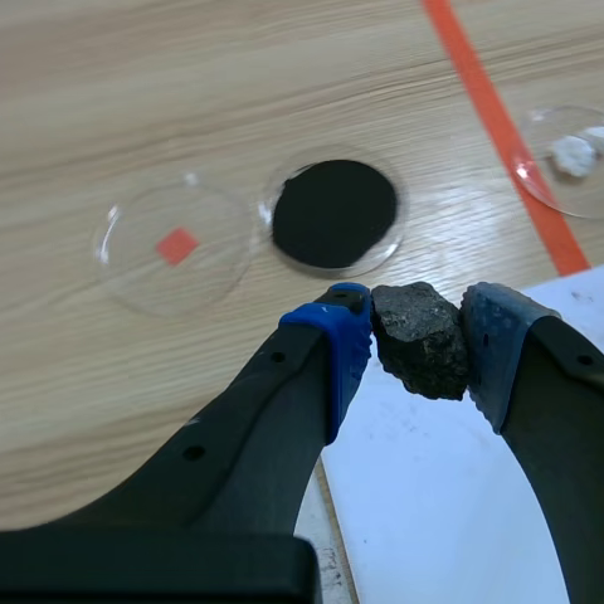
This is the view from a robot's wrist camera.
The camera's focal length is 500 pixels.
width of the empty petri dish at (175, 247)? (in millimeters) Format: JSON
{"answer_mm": 96}

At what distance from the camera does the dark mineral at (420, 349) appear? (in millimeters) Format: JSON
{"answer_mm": 136}

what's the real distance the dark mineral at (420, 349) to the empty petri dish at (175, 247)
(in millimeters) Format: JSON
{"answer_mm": 217}

